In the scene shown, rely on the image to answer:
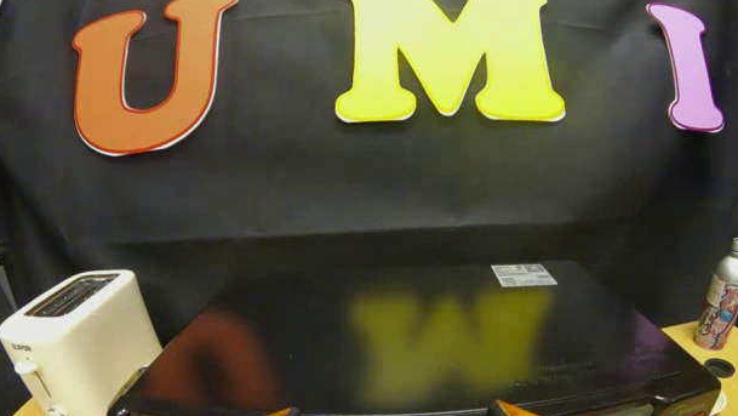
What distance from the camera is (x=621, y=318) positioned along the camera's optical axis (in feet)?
0.65

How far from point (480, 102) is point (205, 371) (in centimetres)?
49.7

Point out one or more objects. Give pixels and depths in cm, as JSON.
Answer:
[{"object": "bottle", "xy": [722, 297], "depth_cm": 35.2}, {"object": "black electric oven", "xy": [413, 365], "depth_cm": 17.8}, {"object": "white toaster", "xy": [78, 347], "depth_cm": 29.0}]

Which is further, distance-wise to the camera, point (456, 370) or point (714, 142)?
point (714, 142)

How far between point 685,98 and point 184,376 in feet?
2.65

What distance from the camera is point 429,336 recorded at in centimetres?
20.5

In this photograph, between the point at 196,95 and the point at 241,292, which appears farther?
the point at 196,95

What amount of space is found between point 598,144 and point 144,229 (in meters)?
0.70

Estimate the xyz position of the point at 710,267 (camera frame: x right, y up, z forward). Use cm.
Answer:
(68.9, -10.9, 54.8)

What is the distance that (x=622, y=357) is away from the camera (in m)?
0.16

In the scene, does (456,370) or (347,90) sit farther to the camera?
(347,90)

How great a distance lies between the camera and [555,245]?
0.53 meters

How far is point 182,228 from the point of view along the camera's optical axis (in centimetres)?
51.3

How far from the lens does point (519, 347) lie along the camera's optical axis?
0.604 ft

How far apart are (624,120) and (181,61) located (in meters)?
0.69

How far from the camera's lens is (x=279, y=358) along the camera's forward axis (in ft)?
0.63

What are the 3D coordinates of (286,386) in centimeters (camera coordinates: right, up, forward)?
(-4.2, -9.6, 16.6)

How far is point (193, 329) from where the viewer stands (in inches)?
8.98
